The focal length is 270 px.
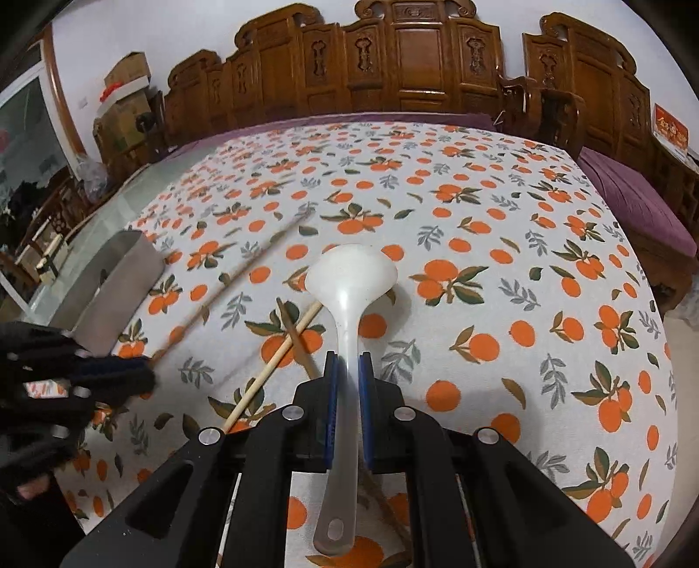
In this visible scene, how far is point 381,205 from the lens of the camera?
27.7cm

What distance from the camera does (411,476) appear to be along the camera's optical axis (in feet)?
0.191

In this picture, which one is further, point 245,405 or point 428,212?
point 428,212

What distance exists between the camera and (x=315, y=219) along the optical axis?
277mm

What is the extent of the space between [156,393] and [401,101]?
4.057 ft

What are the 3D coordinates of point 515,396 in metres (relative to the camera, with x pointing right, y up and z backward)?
(0.104, -0.063, -0.134)

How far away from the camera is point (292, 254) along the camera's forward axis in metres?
0.245

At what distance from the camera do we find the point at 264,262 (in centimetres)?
24.6

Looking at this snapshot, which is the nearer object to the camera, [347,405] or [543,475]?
[543,475]

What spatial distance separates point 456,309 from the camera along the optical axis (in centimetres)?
18.2

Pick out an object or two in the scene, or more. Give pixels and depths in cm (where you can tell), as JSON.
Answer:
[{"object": "desk", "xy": [503, 219], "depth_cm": 23.9}, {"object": "tray", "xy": [114, 284]}, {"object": "ladle", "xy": [350, 280], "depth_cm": 14.7}]

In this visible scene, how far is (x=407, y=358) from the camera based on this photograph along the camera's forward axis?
165 millimetres

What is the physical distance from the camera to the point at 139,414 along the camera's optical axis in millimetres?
157

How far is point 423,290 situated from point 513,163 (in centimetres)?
31.1

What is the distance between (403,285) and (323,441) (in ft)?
0.492

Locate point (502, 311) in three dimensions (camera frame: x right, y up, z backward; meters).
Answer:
(0.113, -0.012, -0.174)

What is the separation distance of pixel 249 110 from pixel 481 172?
4.631 ft

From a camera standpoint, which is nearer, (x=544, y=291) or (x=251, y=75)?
(x=544, y=291)
